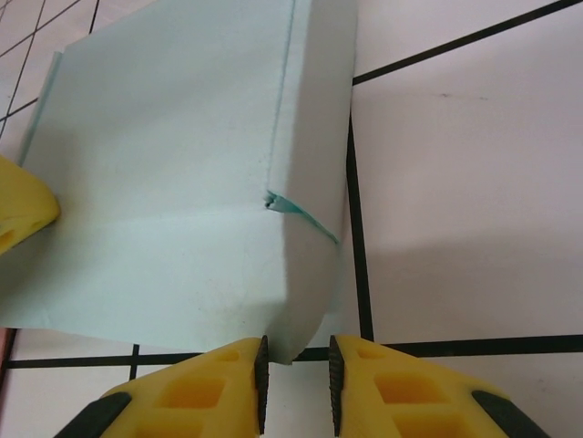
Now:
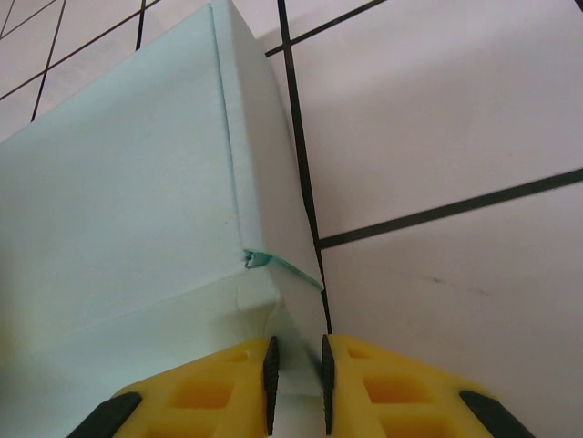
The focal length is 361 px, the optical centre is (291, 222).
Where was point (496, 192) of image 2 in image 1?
[503, 22]
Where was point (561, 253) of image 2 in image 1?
[552, 59]
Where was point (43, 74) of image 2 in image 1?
out of view
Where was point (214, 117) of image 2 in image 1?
out of view
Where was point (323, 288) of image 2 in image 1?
[349, 115]
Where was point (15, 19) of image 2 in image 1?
out of view
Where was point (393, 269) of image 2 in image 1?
[408, 92]
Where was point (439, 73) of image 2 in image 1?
out of view
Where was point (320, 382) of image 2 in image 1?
[342, 174]
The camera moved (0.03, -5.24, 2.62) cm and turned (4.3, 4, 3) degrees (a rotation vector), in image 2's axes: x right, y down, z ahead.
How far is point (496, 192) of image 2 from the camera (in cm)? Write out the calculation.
Match in image 1: (503, 22)
Lens distortion: small
Without the rotation = (503, 22) rotated by (-4.3, -4, -3) degrees = (454, 53)
Parallax in y = 53 - 192 = -139 px
Pixels from centre = 53 - 222 = -169 px
Depth = (focal length * move down - pixels from centre * move ahead) / parallax = (361 * (-5.24) - (-169) * 2.62) / (-139) = (-1891.64 - (-442.78)) / (-139) = -1448.86 / (-139) = 10.4 cm
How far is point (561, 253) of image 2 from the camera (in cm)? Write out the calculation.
Match in image 1: (552, 59)
Lens distortion: small
Without the rotation = (552, 59) rotated by (-4.3, -4, -3) degrees = (501, 85)
Parallax in y = 85 - 253 = -168 px
Pixels from centre = 85 - 222 = -137 px
Depth = (focal length * move down - pixels from centre * move ahead) / parallax = (361 * (-5.24) - (-137) * 2.62) / (-168) = (-1891.64 - (-358.94)) / (-168) = -1532.7 / (-168) = 9.1 cm
